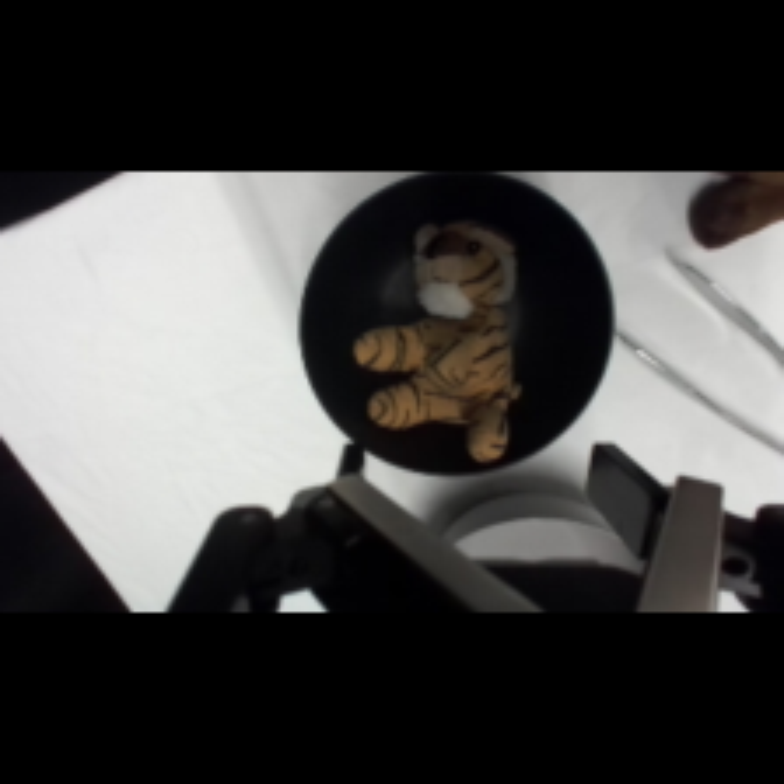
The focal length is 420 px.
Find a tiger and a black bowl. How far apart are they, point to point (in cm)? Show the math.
Tiger: at (460, 362), depth ≈ 26.2 cm
Black bowl: at (362, 281), depth ≈ 27.8 cm
Offset in the image plane ≈ 8.2 cm
Depth offset = 27.8 − 26.2 = 1.6 cm
Distance = √(offset in the image plane² + depth offset²) = √(8.2² + 1.6²) = 8.4 cm
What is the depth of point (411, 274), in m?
0.284
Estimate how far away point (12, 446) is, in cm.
39.3
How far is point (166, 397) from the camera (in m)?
0.352
